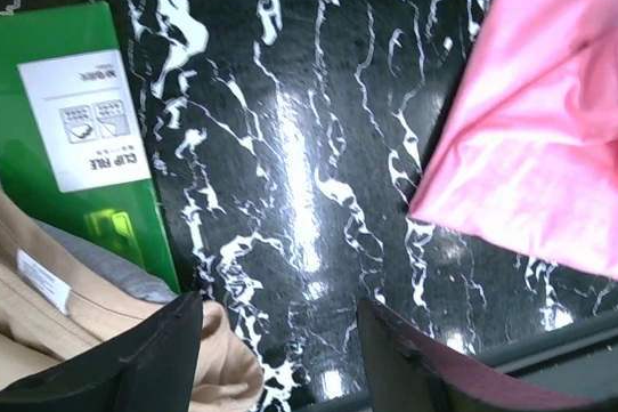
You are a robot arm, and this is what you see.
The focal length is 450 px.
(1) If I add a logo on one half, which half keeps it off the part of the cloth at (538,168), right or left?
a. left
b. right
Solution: a
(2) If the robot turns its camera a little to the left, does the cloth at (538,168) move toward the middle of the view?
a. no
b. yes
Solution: a
